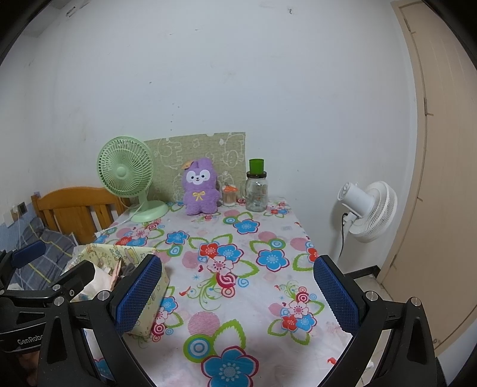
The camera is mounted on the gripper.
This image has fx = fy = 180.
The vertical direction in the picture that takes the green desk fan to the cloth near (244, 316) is down.
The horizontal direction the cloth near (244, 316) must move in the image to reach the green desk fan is left.
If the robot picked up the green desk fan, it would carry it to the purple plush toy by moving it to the right in the frame.
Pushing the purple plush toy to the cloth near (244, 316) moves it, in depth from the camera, closer
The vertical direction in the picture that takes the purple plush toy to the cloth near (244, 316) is down.
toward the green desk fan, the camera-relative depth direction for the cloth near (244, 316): farther
